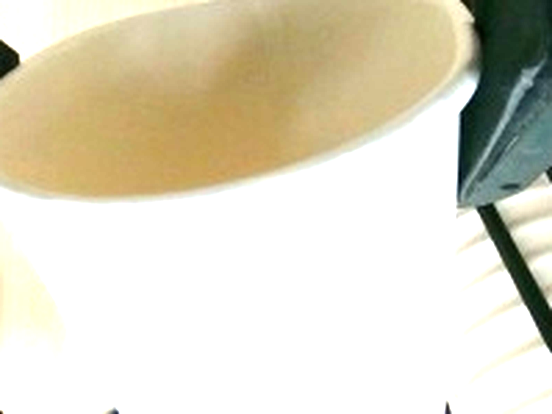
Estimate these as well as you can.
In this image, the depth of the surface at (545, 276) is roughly 0.193 meters.
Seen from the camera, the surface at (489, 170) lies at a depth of 0.080 meters.
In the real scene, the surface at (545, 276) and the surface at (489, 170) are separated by 0.131 meters, point to point.
